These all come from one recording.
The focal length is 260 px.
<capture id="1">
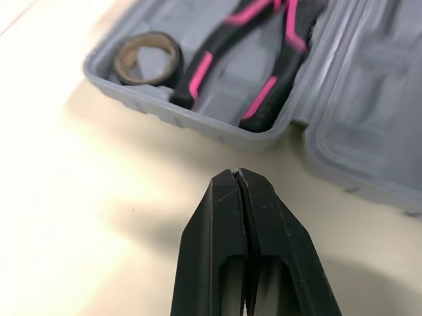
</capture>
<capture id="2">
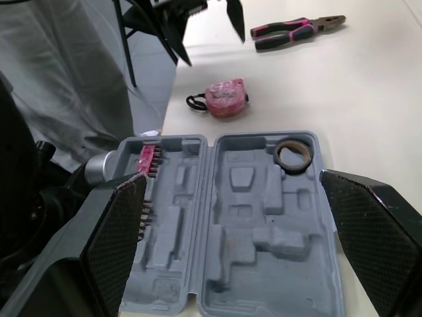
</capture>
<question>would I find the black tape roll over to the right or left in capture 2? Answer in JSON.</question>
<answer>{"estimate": "right"}</answer>
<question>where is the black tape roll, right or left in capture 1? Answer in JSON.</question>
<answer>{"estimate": "left"}</answer>
